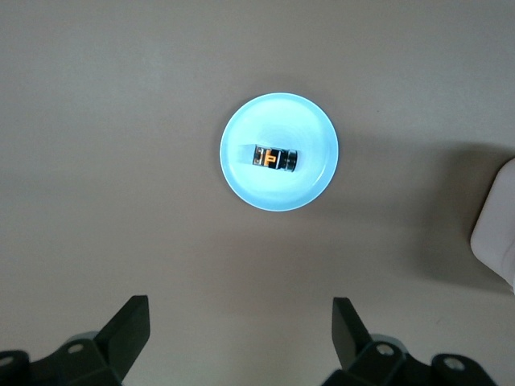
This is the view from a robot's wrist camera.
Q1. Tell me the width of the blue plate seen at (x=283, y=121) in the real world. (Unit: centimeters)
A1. about 18.7 cm

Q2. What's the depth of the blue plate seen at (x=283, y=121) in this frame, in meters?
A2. about 0.491 m

